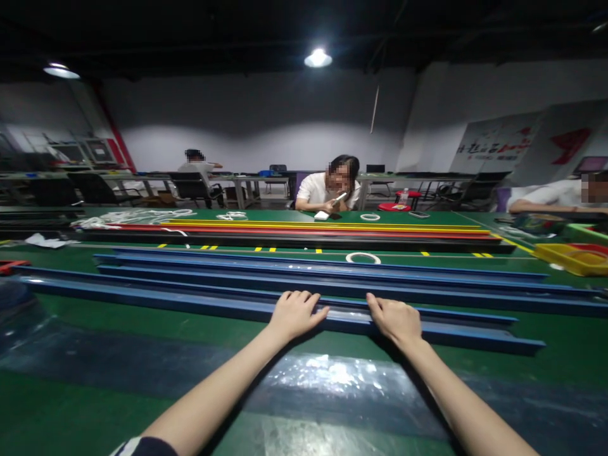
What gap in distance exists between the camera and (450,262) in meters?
0.683

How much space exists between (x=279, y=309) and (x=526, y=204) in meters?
1.695

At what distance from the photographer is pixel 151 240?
81.5 cm

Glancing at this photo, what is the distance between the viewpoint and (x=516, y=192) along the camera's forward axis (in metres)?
1.625

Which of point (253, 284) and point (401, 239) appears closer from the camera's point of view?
point (253, 284)

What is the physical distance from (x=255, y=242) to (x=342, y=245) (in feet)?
1.131

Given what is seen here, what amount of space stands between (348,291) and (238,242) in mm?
497

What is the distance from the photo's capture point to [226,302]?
437 mm

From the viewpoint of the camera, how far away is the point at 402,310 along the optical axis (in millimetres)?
349

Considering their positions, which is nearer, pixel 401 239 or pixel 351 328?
pixel 351 328

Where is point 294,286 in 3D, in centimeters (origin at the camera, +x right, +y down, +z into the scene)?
(-2.6, 20.4, 52.2)

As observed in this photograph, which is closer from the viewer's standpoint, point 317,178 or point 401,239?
point 401,239

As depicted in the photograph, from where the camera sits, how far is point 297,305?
379mm

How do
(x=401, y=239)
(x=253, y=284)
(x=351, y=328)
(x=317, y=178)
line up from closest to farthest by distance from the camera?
(x=351, y=328) < (x=253, y=284) < (x=401, y=239) < (x=317, y=178)

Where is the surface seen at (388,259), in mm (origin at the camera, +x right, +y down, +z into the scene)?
(289, 142, 692)

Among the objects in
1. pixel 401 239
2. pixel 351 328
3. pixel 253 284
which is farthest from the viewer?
pixel 401 239

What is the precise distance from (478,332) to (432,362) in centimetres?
16.5

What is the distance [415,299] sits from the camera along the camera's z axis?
0.461 m

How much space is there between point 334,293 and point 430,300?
0.213 m

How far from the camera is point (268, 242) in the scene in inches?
31.20

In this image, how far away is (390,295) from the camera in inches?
18.49

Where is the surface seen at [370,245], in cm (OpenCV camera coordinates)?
(25.0, 9.0, 76.4)

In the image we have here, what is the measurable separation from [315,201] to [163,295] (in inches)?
47.15
